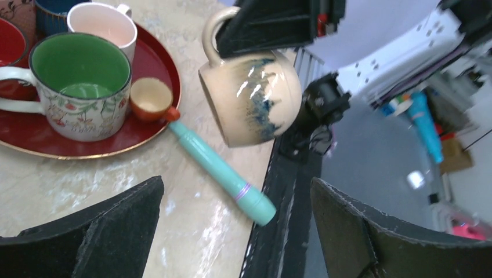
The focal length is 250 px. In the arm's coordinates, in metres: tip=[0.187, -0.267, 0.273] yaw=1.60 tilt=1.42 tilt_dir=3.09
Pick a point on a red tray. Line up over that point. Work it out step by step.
Red tray: at (28, 135)
Going straight down, the gripper lands at: (160, 247)
Gap right in the image: about -0.194 m
Gap up in the image: about 0.121 m
Image right, in the arm's axes = (cos(yaw), sin(yaw)) = (cos(1.60), sin(1.60)) = (-0.029, 1.000)
Image up, in the arm's axes = (-sin(yaw), cos(yaw)) = (-1.000, -0.029)
Move = gap right * image right + gap up * image up = -0.194 * (-0.029, 1.000) + 0.121 * (-1.000, -0.029) = (-0.115, -0.198) m
Target = tip + move = (0.187, -0.267) + (-0.115, -0.198) = (0.072, -0.465) m
Distance to move = sqrt((-0.115)^2 + (-0.198)^2) = 0.229 m
Lined up before moving (within 0.02 m)? 0.229 >= 0.02, so no
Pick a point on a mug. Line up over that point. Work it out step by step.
Mug: at (79, 73)
Going straight down, the gripper lands at: (160, 247)
Gap right in the image: about -0.160 m
Gap up in the image: about 0.210 m
Image right, in the arm's axes = (cos(yaw), sin(yaw)) = (cos(1.60), sin(1.60)) = (-0.029, 1.000)
Image up, in the arm's axes = (-sin(yaw), cos(yaw)) = (-1.000, -0.029)
Move = gap right * image right + gap up * image up = -0.160 * (-0.029, 1.000) + 0.210 * (-1.000, -0.029) = (-0.205, -0.166) m
Target = tip + move = (0.187, -0.267) + (-0.205, -0.166) = (-0.018, -0.433) m
Distance to move = sqrt((-0.205)^2 + (-0.166)^2) = 0.264 m
Lined up before moving (within 0.02 m)? 0.264 >= 0.02, so no
